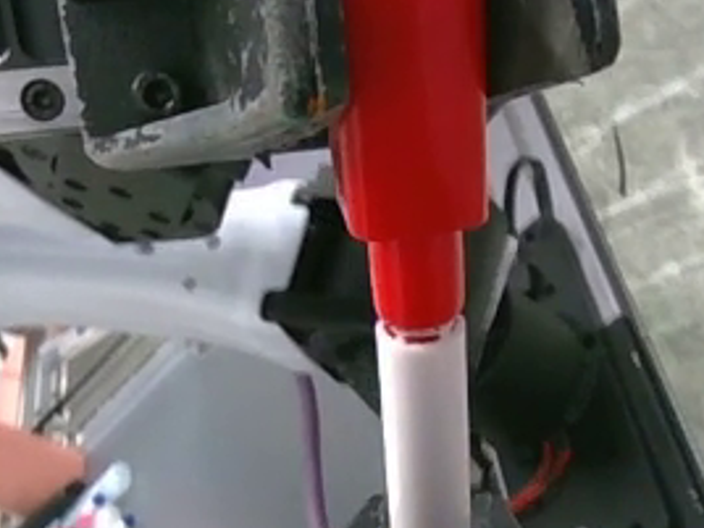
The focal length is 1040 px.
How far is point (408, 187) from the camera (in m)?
0.09
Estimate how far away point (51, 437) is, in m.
0.88
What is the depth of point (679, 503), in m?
0.41
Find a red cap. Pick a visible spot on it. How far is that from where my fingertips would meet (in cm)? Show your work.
Where the fingertips would meet: at (437, 522), depth ~ 14.9 cm
Red cap: at (411, 124), depth ~ 8.4 cm
Ahead = object depth - fingertip depth = 8.4 - 14.9 = -6.5 cm
Right of the fingertips ~ 0.0 cm
Down from the fingertips ~ -4.0 cm
Total distance = sqrt(ahead**2 + right**2 + down**2) = sqrt((-6.5)**2 + 0.0**2 + (-4.0)**2) = 7.6 cm
